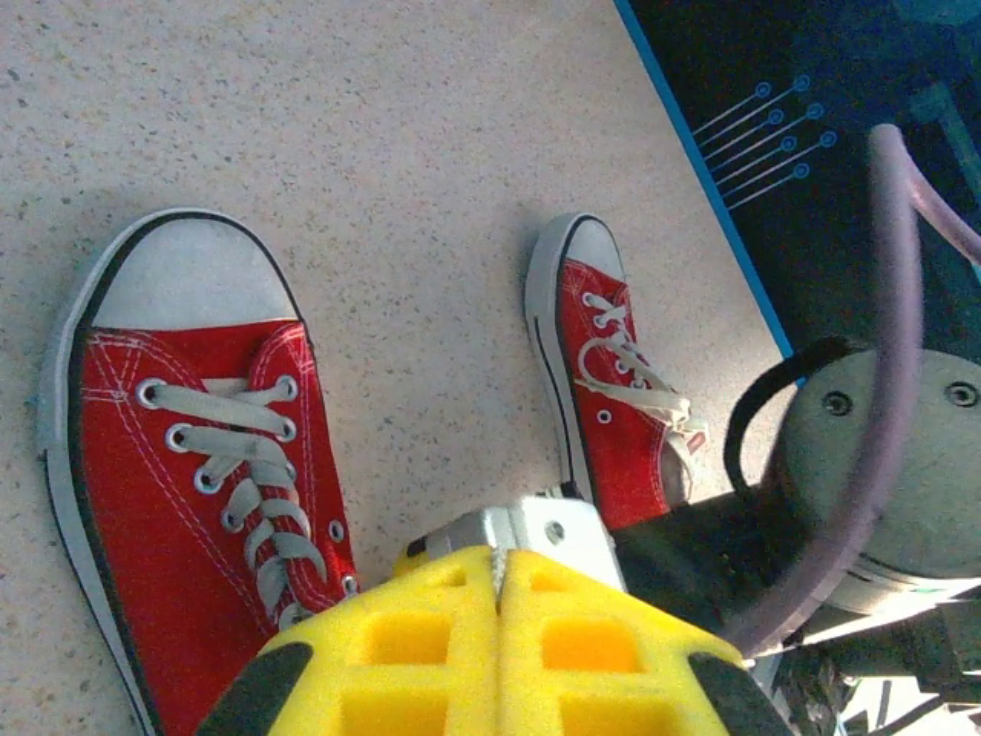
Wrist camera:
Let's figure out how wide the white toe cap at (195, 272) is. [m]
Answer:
0.053 m
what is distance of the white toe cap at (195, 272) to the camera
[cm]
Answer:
20.2 cm
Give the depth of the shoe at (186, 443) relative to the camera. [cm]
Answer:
19.0 cm
